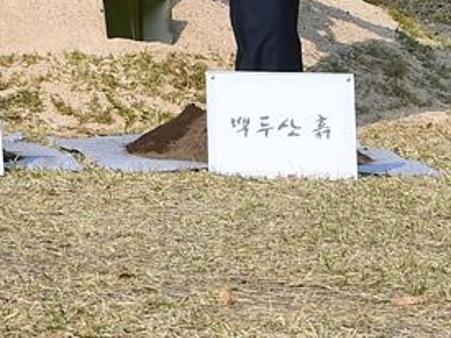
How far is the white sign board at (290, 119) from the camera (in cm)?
956.1
